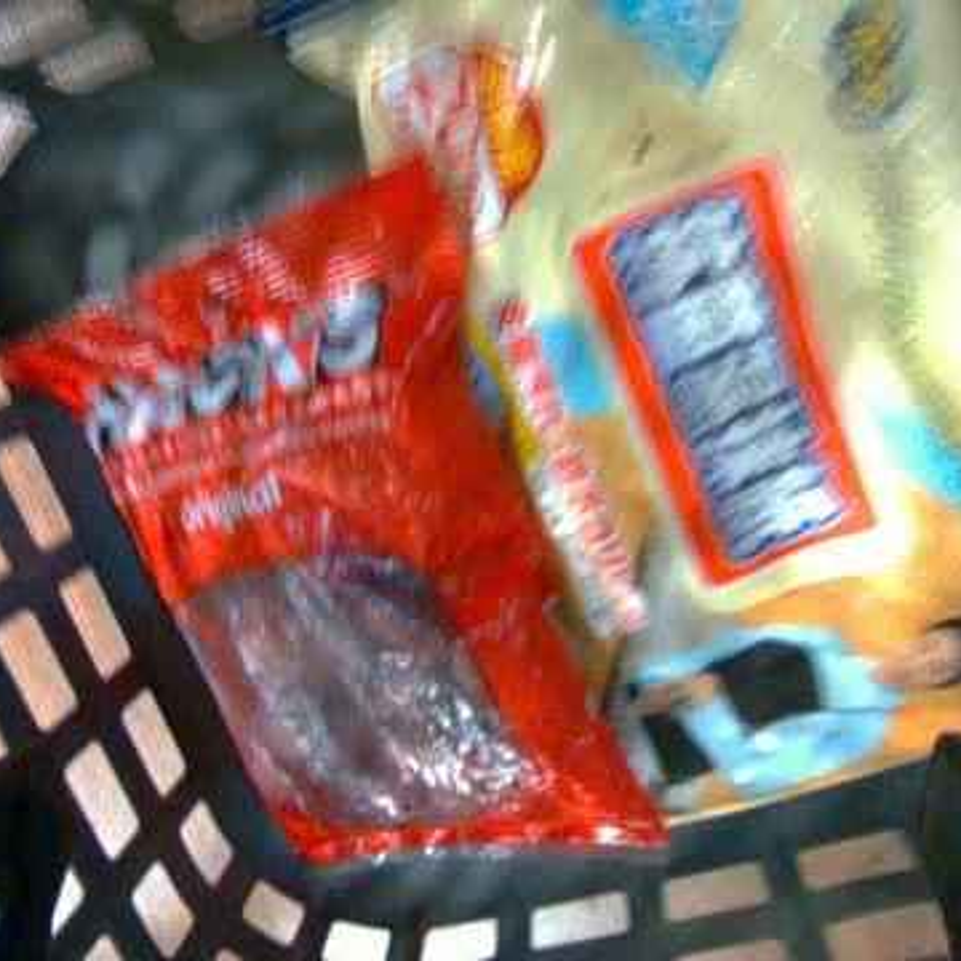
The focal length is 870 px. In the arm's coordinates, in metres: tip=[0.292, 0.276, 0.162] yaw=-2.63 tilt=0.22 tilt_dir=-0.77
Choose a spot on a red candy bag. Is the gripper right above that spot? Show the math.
Red candy bag: at (265, 385)
Spot straight below the gripper: (525, 527)
Error right in the image ≈ -0.055 m
Error up in the image ≈ 0.030 m
Image right, in the arm's axes = (cos(yaw), sin(yaw)) = (cos(-2.63), sin(-2.63)) = (-0.872, -0.490)
Image up, in the arm's axes = (-sin(yaw), cos(yaw)) = (0.490, -0.872)
Move = error right × image right + error up × image up = -0.055 × (-0.872, -0.490) + 0.030 × (0.490, -0.872) = (0.063, 0.001) m
New position = tip + move = (0.292, 0.276) + (0.063, 0.001) = (0.355, 0.277) m
Distance to move = √(0.063² + 0.001²) = 0.063 m
Lined up (within 0.02 m)? 0.063 ≥ 0.02, so no
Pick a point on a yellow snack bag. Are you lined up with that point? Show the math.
Yellow snack bag: at (740, 190)
Spot straight below the gripper: (525, 527)
Error right in the image ≈ 0.039 m
Error up in the image ≈ 0.070 m
Image right, in the arm's axes = (cos(yaw), sin(yaw)) = (cos(-2.63), sin(-2.63)) = (-0.872, -0.490)
Image up, in the arm's axes = (-sin(yaw), cos(yaw)) = (0.490, -0.872)
Move = error right × image right + error up × image up = 0.039 × (-0.872, -0.490) + 0.070 × (0.490, -0.872) = (0.000, -0.080) m
New position = tip + move = (0.292, 0.276) + (0.000, -0.080) = (0.292, 0.196) m
Distance to move = √(0.000² + (-0.080)²) = 0.080 m
Lined up (within 0.02 m)? 0.080 ≥ 0.02, so no
